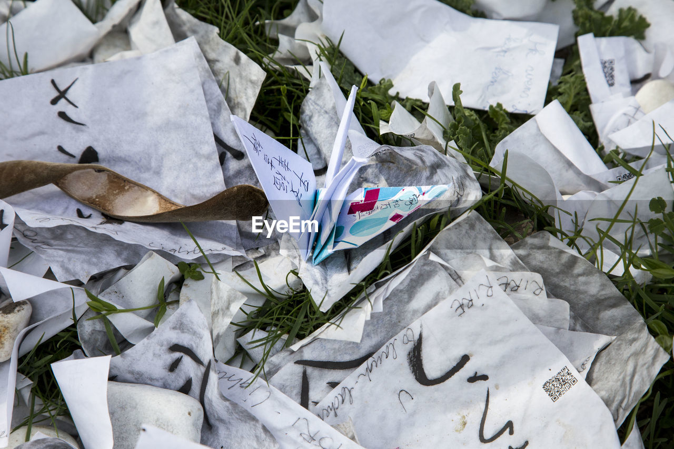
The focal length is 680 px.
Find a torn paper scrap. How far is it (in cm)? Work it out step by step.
Location: (469, 384)
Edge pixels: (335, 387), (596, 395)
Apparent size = √((596 - 335)² + (395 - 387)²) = 261 px
True size ≈ 9.5 cm
Distance = focal length · true size / apparent size = 680 · 9.5 / 261 = 24.8 cm
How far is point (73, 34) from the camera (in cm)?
29.8
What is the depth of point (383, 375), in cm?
24.7
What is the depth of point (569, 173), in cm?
28.0
